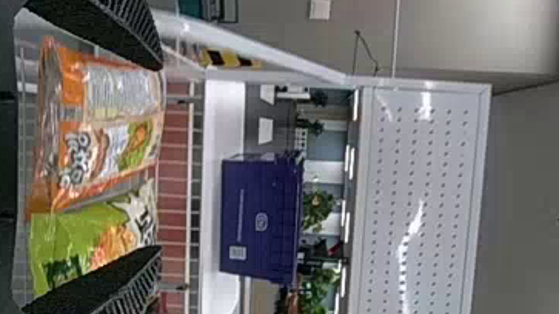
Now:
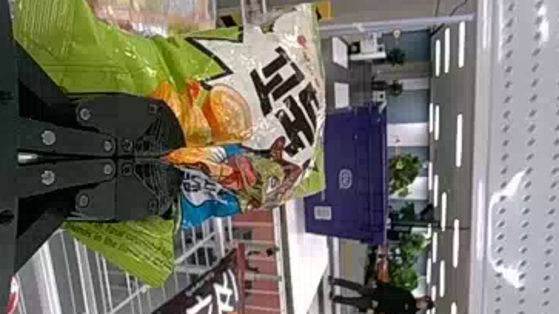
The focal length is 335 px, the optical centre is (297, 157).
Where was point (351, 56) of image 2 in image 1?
[278, 93]
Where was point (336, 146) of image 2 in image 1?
[256, 190]
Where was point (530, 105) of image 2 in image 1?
[391, 198]
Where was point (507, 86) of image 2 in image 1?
[377, 183]
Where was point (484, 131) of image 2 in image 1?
[361, 213]
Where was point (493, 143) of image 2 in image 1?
[367, 222]
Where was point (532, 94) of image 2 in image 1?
[392, 190]
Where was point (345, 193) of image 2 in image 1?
[260, 235]
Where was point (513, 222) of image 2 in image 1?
[378, 280]
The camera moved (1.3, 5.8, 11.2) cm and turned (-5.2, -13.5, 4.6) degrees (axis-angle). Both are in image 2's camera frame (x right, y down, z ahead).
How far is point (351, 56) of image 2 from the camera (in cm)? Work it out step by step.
In image 1: (278, 93)
Lens distortion: small
Without the rotation = (278, 93) rotated by (5.2, 13.5, -4.6) degrees = (351, 58)
Shift in y = 58 − 56 = 2 px, too small to triangulate
Estimated depth ≈ 841.5 cm
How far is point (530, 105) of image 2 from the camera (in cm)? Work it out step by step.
In image 1: (391, 198)
Lens distortion: small
Without the rotation = (391, 198) rotated by (5.2, 13.5, -4.6) degrees = (485, 158)
Shift in y = 158 − 105 = 53 px
Pixels from centre = 158 − 157 = 1 px
Depth = (focal length × move down − pixels from centre × move ahead) ÷ shift = (335 × 5.8 − 1 × 11.2) ÷ 53 = (1943 − 11.2) ÷ 53 = 1931.8 ÷ 53 = 36.4 cm
